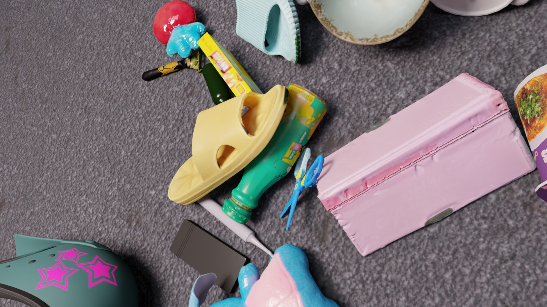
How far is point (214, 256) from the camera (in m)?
0.595
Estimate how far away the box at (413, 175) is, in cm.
49.5
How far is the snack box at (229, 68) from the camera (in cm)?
63.2
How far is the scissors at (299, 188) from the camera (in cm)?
54.2
